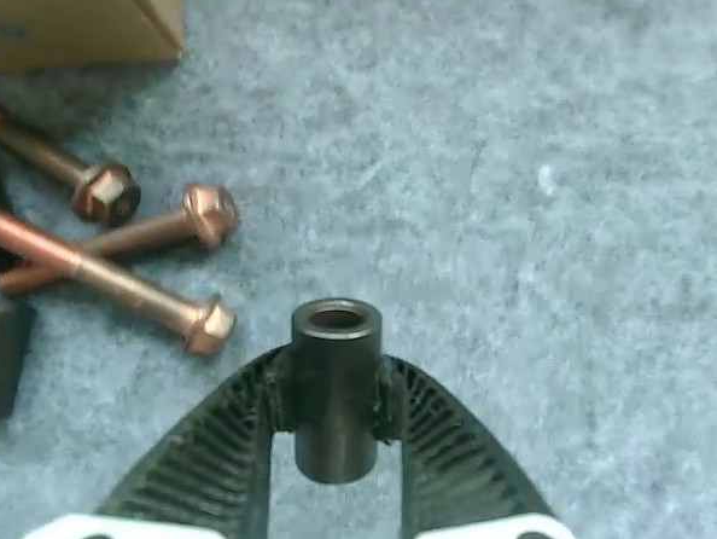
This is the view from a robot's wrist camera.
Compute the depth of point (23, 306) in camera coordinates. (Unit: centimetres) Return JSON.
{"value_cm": 16.2}

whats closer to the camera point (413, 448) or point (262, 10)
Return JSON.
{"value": "point (413, 448)"}

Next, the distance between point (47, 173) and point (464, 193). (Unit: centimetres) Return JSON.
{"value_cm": 12.5}

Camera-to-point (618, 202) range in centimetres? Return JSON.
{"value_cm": 16.5}

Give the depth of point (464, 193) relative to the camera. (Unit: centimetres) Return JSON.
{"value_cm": 16.6}

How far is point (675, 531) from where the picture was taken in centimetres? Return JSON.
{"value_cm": 15.9}

